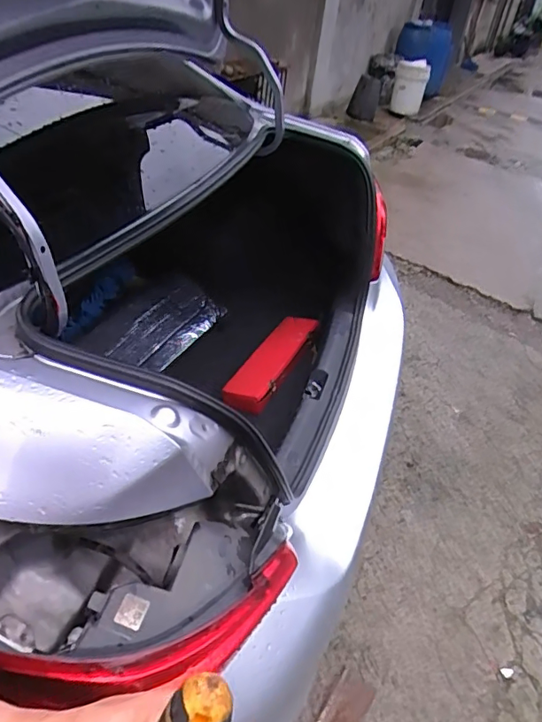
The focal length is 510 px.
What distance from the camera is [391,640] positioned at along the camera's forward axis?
1.50 m

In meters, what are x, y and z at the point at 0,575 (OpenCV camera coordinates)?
(-0.309, 0.245, 0.587)

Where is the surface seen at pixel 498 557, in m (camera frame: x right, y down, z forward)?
(0.774, 0.672, 1.755)

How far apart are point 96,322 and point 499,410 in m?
1.82

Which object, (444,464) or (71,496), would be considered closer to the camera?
(71,496)

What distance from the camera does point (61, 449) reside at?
20.38 inches

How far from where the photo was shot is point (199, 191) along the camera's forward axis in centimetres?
103.1

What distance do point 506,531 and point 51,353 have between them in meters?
1.78

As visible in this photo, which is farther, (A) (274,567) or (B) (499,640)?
(B) (499,640)

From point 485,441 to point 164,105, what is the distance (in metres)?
1.77

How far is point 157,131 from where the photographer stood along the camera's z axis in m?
1.46

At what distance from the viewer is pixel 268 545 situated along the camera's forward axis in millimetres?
583

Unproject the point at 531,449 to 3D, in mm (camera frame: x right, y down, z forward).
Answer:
(1113, 376, 2198)

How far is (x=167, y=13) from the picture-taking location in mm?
1214

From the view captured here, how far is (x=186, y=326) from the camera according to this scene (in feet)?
5.24

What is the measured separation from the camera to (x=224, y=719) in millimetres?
223

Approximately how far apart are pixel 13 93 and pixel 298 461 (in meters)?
0.82

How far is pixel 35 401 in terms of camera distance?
0.53 metres

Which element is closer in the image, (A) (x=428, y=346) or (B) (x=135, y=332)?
(B) (x=135, y=332)

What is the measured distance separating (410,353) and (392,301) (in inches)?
43.20

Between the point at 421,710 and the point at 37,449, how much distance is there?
1.35 metres

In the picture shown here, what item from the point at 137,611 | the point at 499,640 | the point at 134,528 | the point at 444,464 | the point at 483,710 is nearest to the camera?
the point at 137,611

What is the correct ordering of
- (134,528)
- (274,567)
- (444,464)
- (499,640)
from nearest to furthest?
(274,567) → (134,528) → (499,640) → (444,464)
